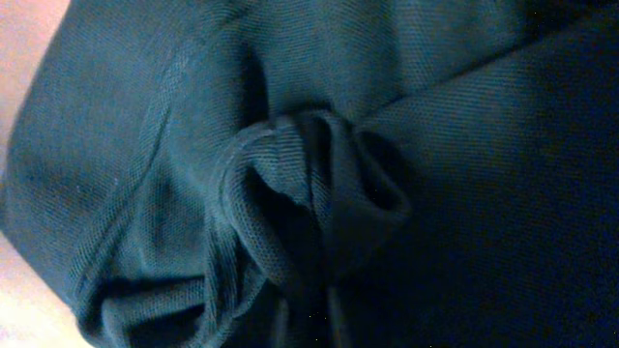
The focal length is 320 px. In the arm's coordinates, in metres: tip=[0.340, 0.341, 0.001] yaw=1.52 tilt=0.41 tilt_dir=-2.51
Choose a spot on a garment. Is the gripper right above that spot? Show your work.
Garment: pixel (310, 174)
Spot straight below the gripper: (319, 266)
Error right in the picture ~ -0.001 m
Error up in the picture ~ 0.034 m
Picture right, in the arm's axes = (cos(yaw), sin(yaw)) = (cos(1.52), sin(1.52)) = (0.051, 0.999)
Picture up, in the arm's axes = (-sin(yaw), cos(yaw)) = (-0.999, 0.051)
Move = error right * picture right + error up * picture up = -0.001 * (0.051, 0.999) + 0.034 * (-0.999, 0.051) = (-0.034, 0.001) m
Goal = tip + move = (0.340, 0.341) + (-0.034, 0.001) = (0.306, 0.342) m
Distance to move = sqrt((-0.034)**2 + 0.001**2) = 0.034 m
Lined up (within 0.02 m)? 0.034 >= 0.02, so no
